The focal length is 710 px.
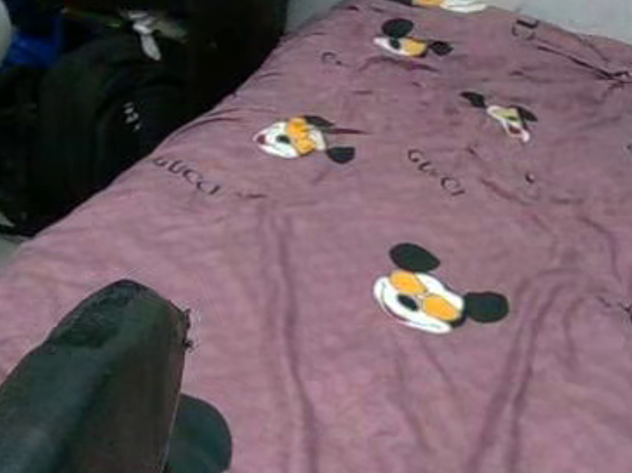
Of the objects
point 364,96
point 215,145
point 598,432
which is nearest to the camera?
point 598,432

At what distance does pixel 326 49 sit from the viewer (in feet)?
3.869

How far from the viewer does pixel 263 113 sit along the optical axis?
994 mm

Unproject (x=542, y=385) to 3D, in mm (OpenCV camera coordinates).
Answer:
(203, 134, 621)

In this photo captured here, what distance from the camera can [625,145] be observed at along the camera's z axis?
3.605ft

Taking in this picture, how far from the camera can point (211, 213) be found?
0.785 metres

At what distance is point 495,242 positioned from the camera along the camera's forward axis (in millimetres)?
813

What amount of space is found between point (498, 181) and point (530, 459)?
1.509ft

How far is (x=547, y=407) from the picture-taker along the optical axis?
596mm

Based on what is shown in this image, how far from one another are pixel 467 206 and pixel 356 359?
12.77 inches

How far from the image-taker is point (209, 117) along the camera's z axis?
98.2 cm

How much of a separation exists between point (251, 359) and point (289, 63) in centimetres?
64.5

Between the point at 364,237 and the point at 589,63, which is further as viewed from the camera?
the point at 589,63

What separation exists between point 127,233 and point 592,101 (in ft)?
2.728

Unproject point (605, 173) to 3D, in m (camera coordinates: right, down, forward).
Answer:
(0.412, -0.090, 1.001)

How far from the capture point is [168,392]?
0.315 ft

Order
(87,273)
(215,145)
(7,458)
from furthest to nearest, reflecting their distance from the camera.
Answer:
(215,145), (87,273), (7,458)

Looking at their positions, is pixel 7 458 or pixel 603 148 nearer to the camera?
pixel 7 458

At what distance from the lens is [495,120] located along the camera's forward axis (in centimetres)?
106.2

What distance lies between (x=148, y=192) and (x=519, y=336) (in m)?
0.429

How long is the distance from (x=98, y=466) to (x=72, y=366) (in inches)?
0.42

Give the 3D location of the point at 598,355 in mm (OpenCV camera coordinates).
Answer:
(273, 116, 667)

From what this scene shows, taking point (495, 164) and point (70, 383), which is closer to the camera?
point (70, 383)
